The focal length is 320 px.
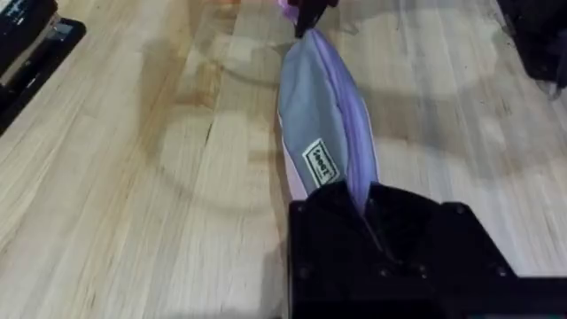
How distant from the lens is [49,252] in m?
0.26

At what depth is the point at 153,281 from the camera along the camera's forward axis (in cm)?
25.9

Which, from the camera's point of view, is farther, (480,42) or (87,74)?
(480,42)

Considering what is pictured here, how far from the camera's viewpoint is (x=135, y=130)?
328mm

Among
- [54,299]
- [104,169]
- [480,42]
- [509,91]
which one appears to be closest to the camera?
[54,299]

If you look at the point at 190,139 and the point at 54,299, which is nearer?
the point at 54,299

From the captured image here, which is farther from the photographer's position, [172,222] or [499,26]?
[499,26]

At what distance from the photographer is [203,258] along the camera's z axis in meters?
0.27

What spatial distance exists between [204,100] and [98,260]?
18.5cm

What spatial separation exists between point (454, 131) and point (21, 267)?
1.408 feet

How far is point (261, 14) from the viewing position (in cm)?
43.5

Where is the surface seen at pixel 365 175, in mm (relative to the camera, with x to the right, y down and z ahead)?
(48, 7, 182)

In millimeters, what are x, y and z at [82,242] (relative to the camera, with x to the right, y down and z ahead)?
(-166, 67, 270)

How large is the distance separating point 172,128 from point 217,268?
0.499ft

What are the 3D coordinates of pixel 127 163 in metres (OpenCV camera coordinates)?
(-0.147, 0.001, 0.309)

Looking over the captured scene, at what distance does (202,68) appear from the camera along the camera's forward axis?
37.8 cm

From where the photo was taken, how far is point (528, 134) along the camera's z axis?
36.6 centimetres

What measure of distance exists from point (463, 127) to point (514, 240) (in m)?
0.13

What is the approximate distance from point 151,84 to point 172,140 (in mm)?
81

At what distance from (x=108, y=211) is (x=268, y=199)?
0.14 m

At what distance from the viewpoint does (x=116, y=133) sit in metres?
0.33

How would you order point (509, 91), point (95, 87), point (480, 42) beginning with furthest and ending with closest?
point (480, 42)
point (509, 91)
point (95, 87)

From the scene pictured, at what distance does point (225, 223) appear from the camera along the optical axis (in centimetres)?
28.7
